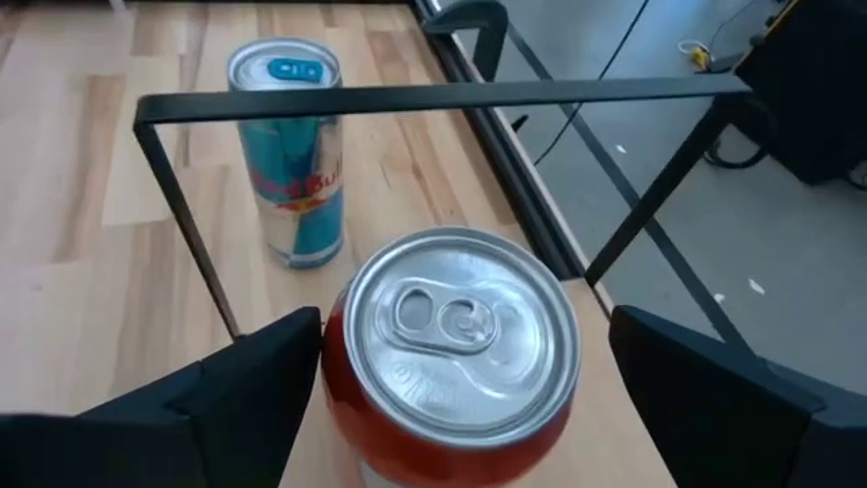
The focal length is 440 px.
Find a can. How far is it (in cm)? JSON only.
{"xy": [453, 350], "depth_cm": 9.8}
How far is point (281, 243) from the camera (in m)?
0.271
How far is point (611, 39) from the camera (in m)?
2.433
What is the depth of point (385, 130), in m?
0.390
